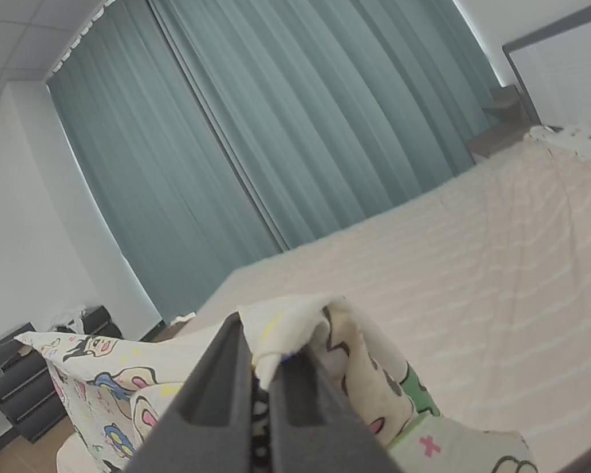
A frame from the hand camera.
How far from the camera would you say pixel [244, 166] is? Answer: About 1992 millimetres from the camera.
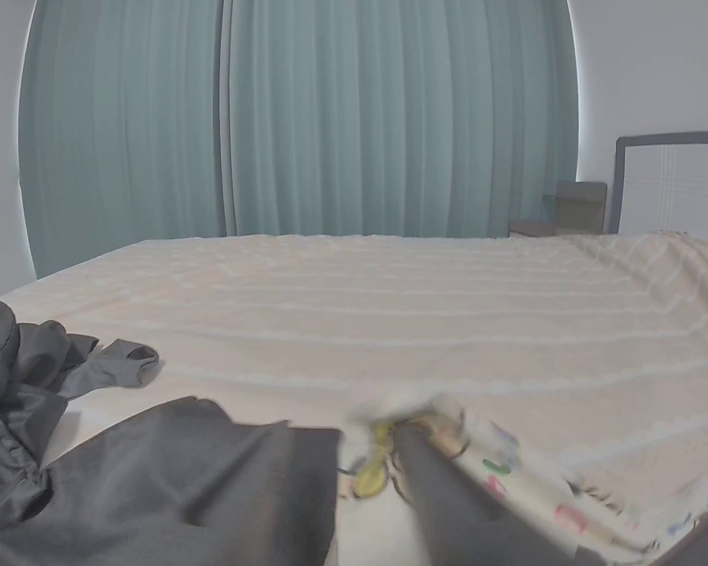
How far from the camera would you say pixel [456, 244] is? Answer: About 809 millimetres from the camera.
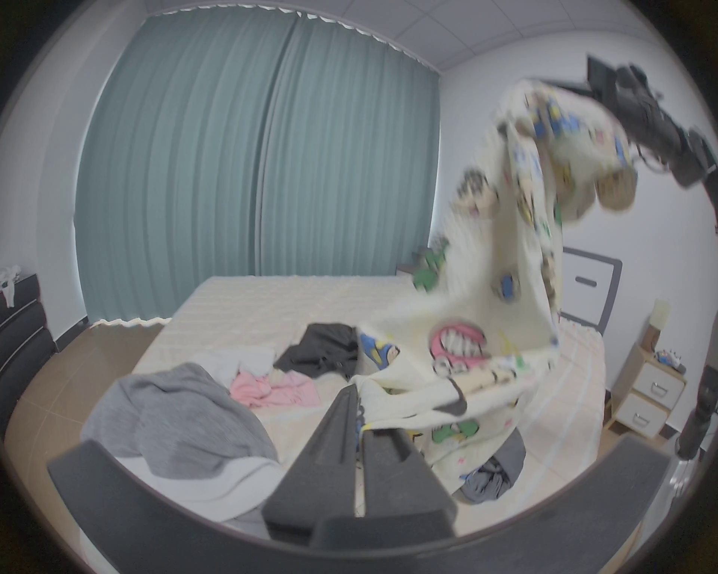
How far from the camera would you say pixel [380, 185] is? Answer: About 1632 millimetres from the camera.
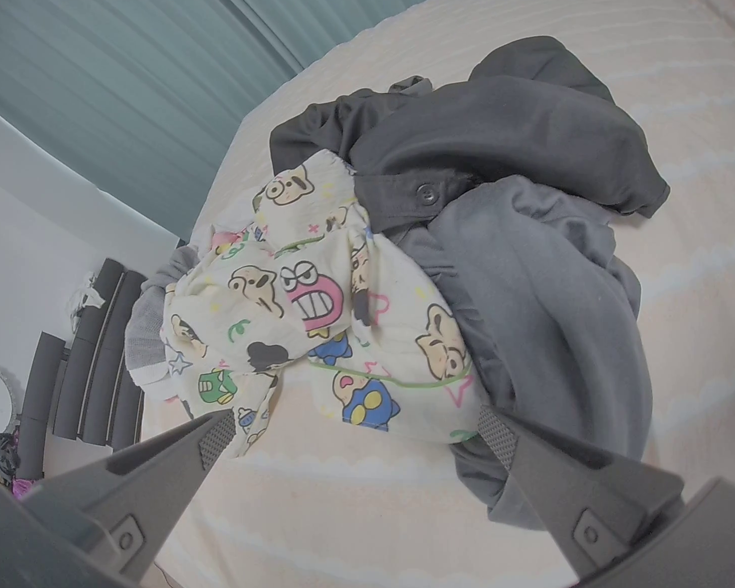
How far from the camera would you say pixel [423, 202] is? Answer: About 149 millimetres from the camera.
